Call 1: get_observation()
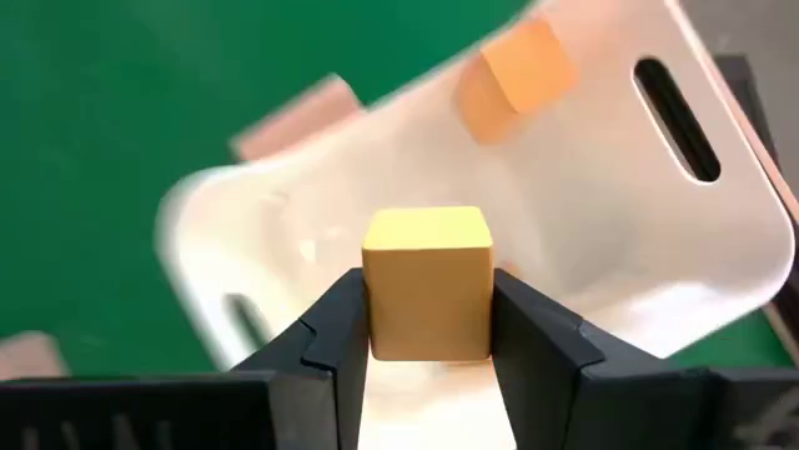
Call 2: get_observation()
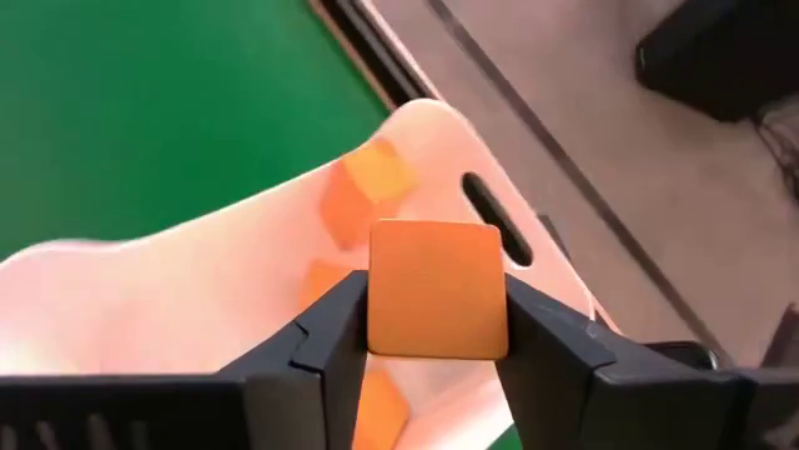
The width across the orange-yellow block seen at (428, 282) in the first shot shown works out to 28 millimetres.
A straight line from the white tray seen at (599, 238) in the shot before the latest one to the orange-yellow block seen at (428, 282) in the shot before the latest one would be 171 millimetres long.
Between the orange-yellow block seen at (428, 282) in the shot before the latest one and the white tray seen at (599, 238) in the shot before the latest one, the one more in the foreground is the orange-yellow block.
